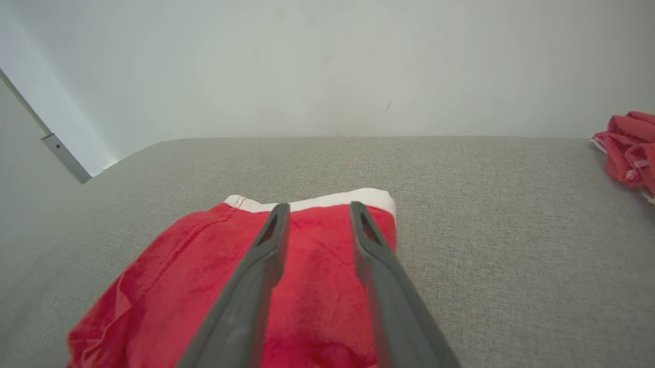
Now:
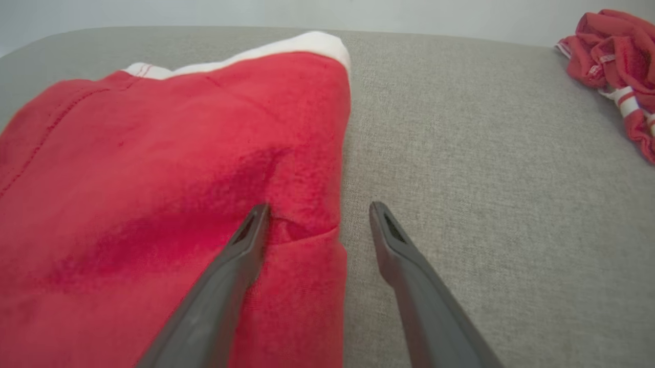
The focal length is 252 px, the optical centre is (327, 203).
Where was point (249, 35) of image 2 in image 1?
[307, 149]
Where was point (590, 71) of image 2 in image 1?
[627, 176]
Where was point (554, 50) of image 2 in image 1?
[589, 145]
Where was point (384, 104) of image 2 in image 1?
[424, 218]
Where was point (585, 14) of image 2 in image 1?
[613, 116]
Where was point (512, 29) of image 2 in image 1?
[547, 118]
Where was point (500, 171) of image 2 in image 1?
[540, 291]
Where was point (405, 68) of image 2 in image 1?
[441, 179]
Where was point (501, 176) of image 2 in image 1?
[541, 296]
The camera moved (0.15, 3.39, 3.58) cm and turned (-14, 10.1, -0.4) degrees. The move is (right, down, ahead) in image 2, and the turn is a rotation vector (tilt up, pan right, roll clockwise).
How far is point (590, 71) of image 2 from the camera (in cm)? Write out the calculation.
In image 1: (627, 176)
Lens distortion: too large to triangulate
Depth by eye ≈ 19.2 cm
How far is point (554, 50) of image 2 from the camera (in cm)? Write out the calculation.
In image 1: (589, 145)
Lens distortion: too large to triangulate
Depth by eye ≈ 26.6 cm
